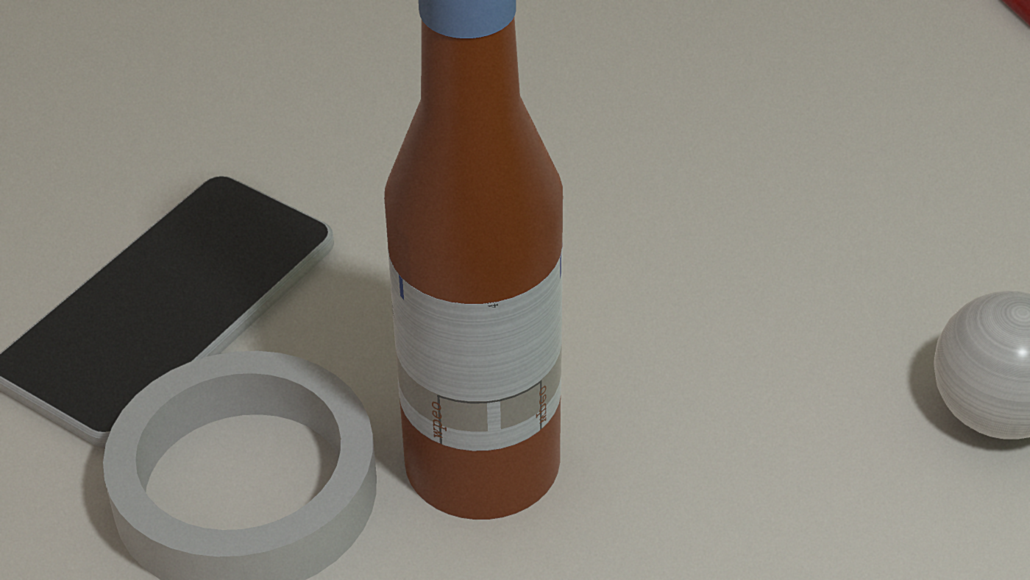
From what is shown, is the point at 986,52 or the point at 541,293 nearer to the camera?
the point at 541,293

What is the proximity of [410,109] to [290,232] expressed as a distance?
10.3cm

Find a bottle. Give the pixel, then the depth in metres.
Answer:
[476, 273], 0.634 metres

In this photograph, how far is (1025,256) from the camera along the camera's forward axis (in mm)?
822

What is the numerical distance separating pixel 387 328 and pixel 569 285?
79 mm

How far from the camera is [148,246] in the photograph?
820 millimetres

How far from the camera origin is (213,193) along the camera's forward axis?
843 millimetres

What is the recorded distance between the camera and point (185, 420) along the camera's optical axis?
0.751 metres

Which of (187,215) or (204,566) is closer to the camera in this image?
(204,566)

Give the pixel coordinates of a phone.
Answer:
[162, 304]

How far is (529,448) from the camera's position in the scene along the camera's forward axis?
70.5 cm

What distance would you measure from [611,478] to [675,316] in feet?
0.298

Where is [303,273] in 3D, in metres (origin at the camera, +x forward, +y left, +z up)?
(0.815, 0.089, 0.007)

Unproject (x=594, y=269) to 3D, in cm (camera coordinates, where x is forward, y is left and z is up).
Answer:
(82.0, -3.4, 0.9)

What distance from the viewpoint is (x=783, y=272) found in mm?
817

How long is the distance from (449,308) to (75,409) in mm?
189

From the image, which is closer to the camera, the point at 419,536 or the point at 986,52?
the point at 419,536

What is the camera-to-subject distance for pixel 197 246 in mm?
819

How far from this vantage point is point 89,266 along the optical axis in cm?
82.4
